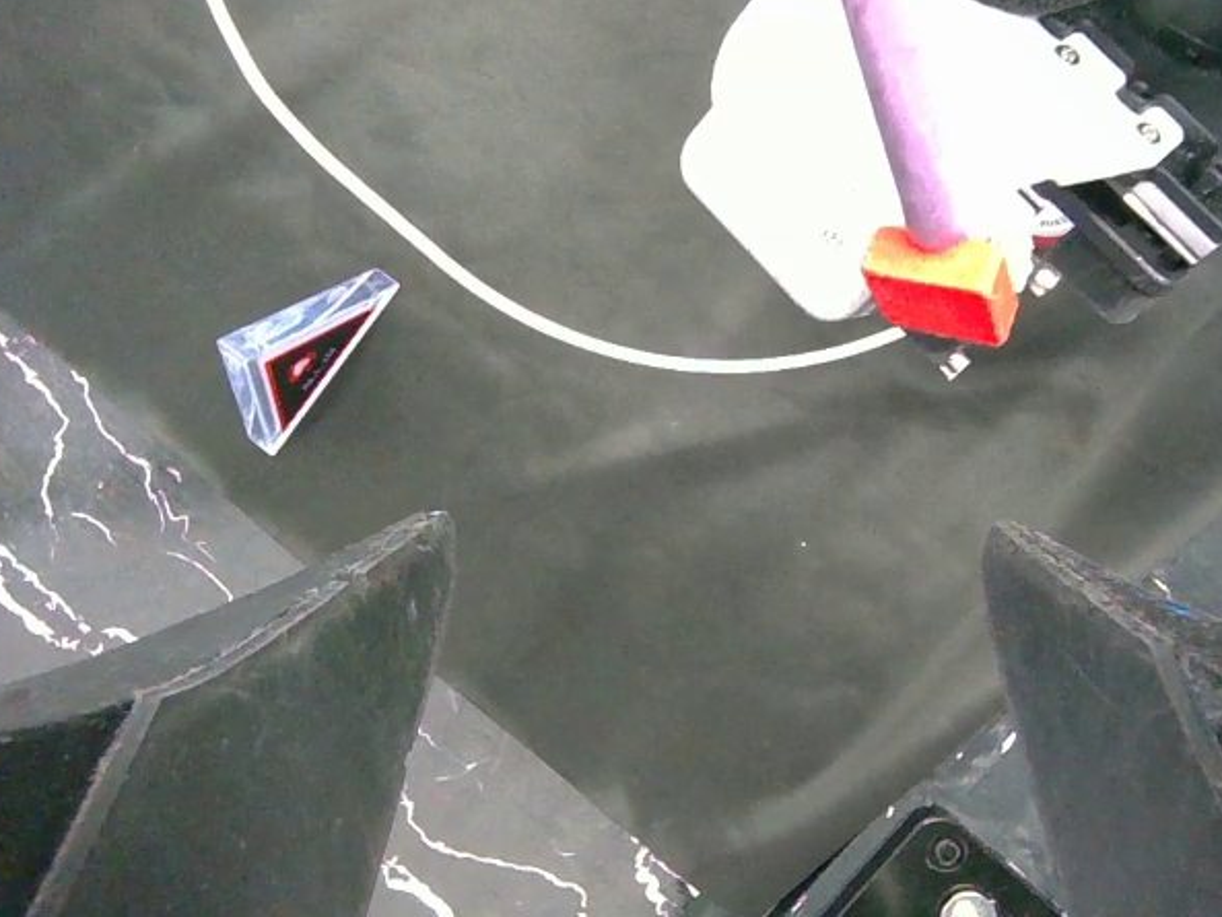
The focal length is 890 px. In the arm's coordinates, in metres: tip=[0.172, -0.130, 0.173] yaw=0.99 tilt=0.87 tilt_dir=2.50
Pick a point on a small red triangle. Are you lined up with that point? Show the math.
Small red triangle: pixel (310, 355)
Spot straight below the gripper: (690, 476)
Error right in the image ≈ -0.118 m
Error up in the image ≈ 0.039 m
Image right, in the arm's axes = (cos(yaw), sin(yaw)) = (cos(0.99), sin(0.99)) = (0.549, 0.836)
Image up, in the arm's axes = (-sin(yaw), cos(yaw)) = (-0.836, 0.549)
Move = error right · image right + error up · image up = -0.118 · (0.549, 0.836) + 0.039 · (-0.836, 0.549) = (-0.097, -0.077) m
Target = tip + move = (0.172, -0.130) + (-0.097, -0.077) = (0.075, -0.207) m
Distance to move = √((-0.097)² + (-0.077)²) = 0.124 m
Lined up (within 0.02 m)? 0.124 ≥ 0.02, so no
